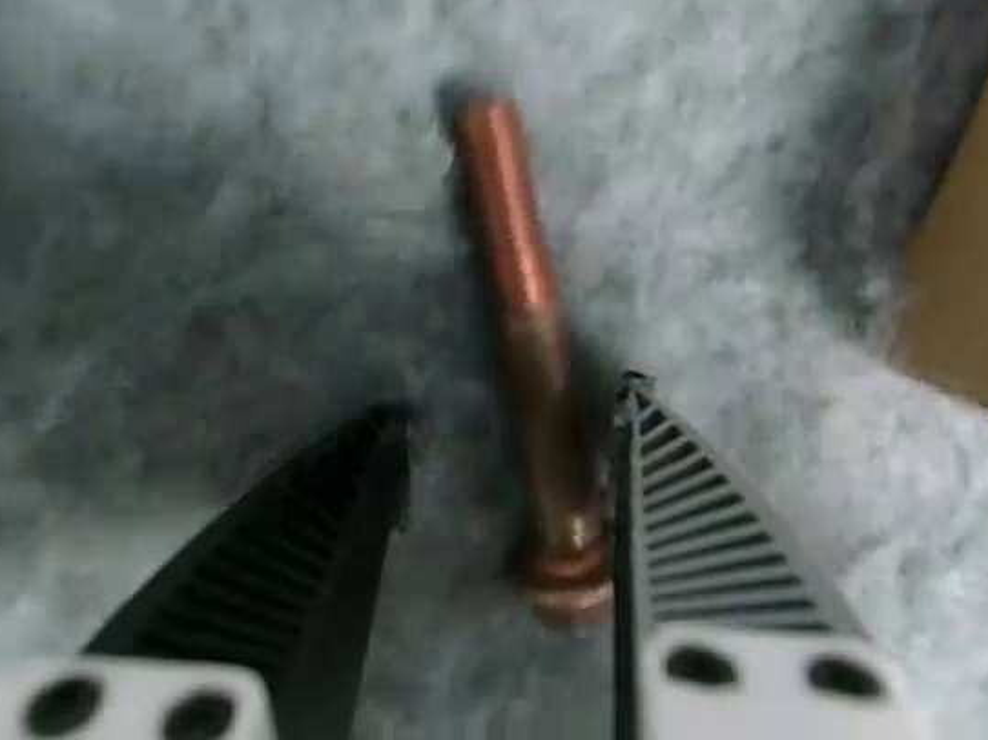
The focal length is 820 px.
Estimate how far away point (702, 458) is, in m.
0.11
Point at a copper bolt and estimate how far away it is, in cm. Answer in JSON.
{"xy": [566, 571], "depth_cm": 11.7}
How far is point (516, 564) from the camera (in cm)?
12.7
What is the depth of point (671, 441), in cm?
11.3
